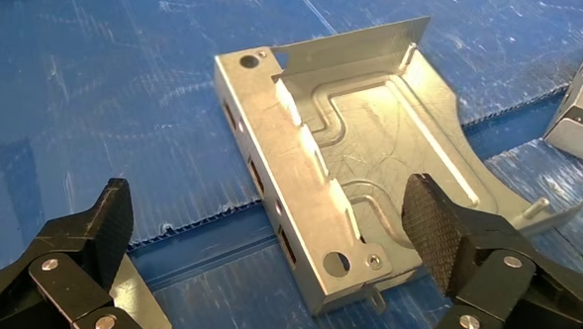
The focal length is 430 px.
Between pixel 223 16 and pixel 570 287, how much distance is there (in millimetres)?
208

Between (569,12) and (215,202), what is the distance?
0.816 ft

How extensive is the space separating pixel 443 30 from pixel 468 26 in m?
0.016

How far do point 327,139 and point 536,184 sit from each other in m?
0.090

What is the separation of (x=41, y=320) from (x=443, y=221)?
11.3cm

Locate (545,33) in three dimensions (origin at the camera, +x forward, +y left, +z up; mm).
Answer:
(263, -143, 75)

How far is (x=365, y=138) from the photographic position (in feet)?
0.630

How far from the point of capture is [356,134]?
193 millimetres

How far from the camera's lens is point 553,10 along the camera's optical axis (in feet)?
0.912

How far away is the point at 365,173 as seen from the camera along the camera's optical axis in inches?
7.12

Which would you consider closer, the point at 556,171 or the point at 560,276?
the point at 560,276

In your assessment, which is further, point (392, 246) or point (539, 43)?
point (539, 43)

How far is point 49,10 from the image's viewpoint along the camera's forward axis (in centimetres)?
23.6

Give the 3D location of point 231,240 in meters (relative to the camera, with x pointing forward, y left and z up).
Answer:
(0.159, 0.023, -0.028)

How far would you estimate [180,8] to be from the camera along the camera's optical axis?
0.810 ft

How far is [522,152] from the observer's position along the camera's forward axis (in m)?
0.204

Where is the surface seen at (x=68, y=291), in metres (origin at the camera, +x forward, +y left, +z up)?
(0.088, 0.048, -0.028)

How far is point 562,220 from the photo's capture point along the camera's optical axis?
180 millimetres

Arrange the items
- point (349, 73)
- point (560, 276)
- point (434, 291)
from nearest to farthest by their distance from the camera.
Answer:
1. point (560, 276)
2. point (434, 291)
3. point (349, 73)

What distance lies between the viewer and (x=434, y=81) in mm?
209

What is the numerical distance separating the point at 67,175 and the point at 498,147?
18.8 centimetres

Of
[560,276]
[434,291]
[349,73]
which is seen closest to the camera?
[560,276]
